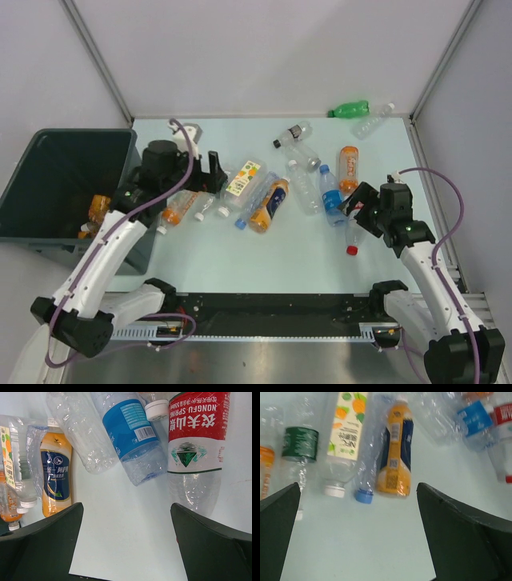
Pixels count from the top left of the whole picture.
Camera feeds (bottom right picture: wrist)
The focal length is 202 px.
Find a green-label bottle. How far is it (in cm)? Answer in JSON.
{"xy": [300, 444], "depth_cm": 34.8}
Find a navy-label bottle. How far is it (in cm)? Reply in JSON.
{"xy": [395, 455], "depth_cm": 38.4}
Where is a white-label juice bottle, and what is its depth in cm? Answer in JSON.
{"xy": [346, 424], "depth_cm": 34.7}
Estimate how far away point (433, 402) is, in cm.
48.9
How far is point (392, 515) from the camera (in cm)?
42.2
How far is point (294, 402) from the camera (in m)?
0.418
